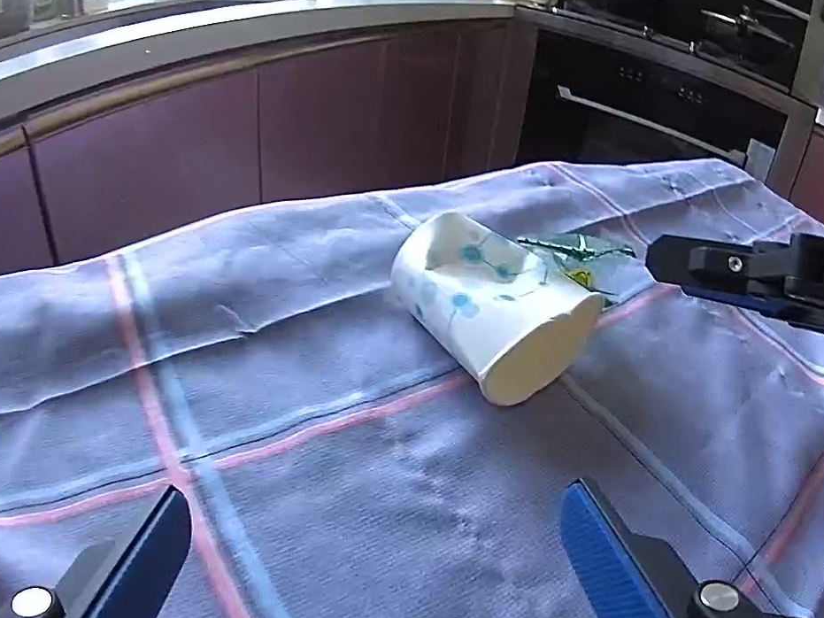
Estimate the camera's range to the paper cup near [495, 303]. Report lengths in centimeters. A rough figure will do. 21
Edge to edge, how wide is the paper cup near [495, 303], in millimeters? 90
